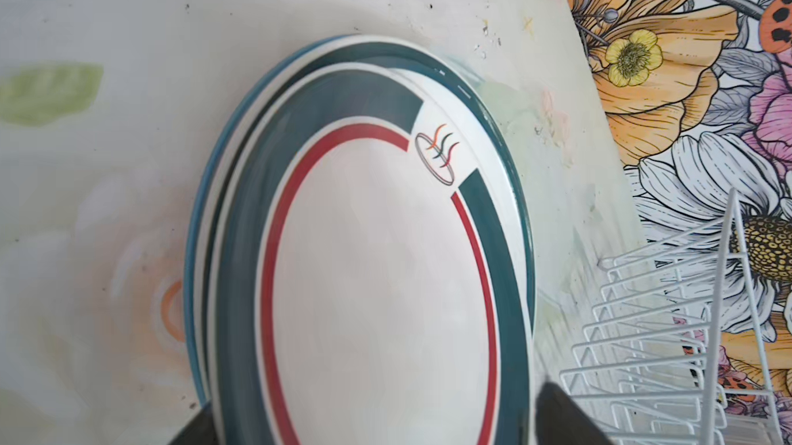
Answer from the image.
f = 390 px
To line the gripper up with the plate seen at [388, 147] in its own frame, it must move 3 cm up.
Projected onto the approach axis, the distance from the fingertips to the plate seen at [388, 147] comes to 10 cm.
